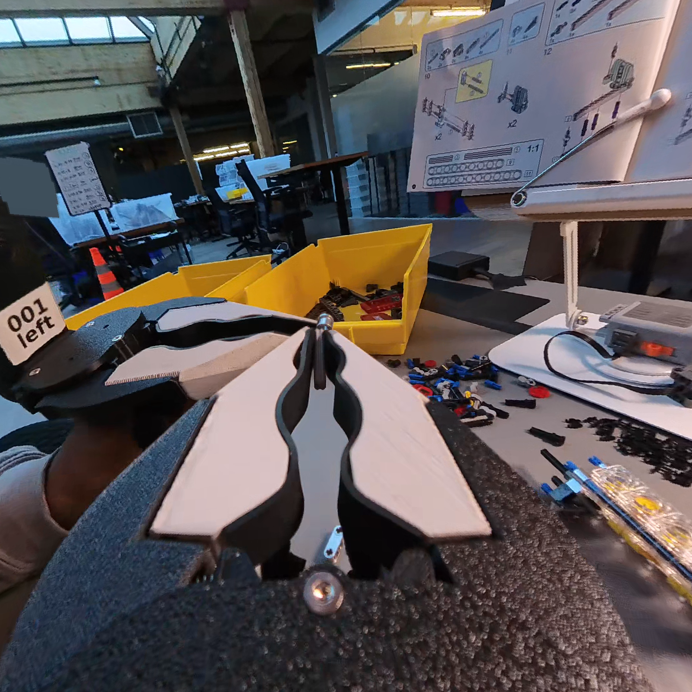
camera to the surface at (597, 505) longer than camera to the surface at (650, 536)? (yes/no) yes
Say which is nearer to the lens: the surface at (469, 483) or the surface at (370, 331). surface at (469, 483)
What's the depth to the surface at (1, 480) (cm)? 21.3
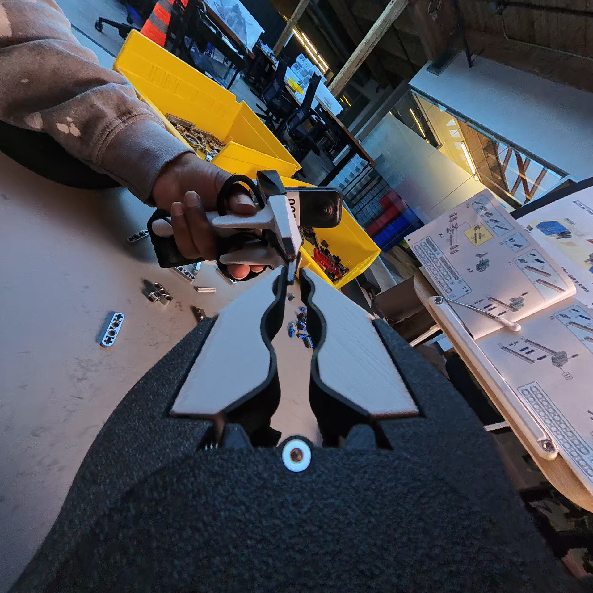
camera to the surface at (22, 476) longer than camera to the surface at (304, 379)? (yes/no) no
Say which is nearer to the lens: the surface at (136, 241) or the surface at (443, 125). surface at (136, 241)
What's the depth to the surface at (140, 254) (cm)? 26.1
